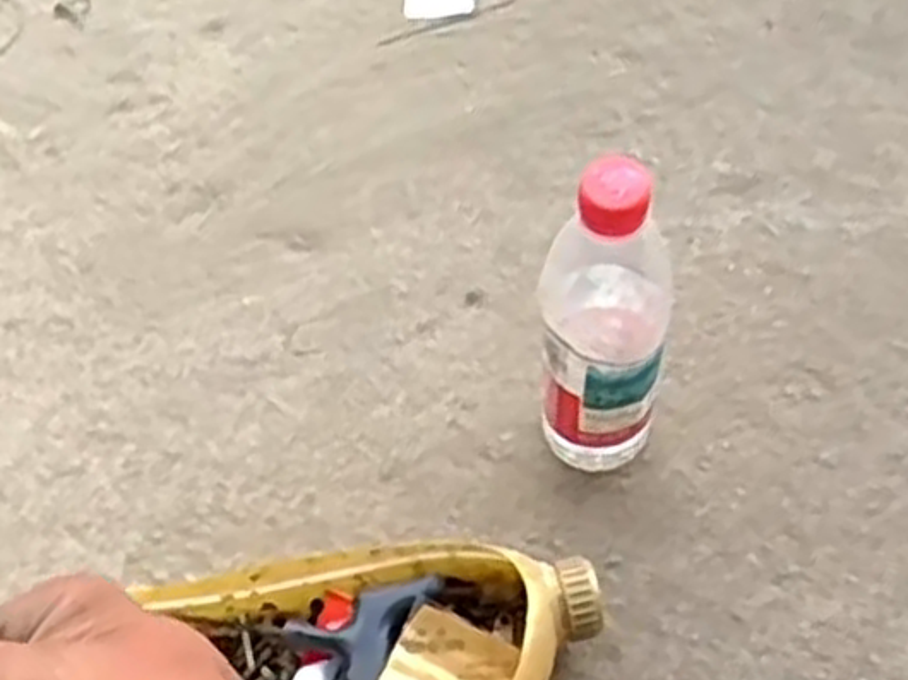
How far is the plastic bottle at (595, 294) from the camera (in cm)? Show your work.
Edges: (605, 155), (603, 473)
Real span ~ 16.0 cm
Apparent span = sqrt((605 - 603)**2 + (473 - 155)**2) = 318 px
Focal length ~ 1160 px
Depth = focal length * real span / apparent span = 1160 * 16.0 / 318 = 58.4 cm
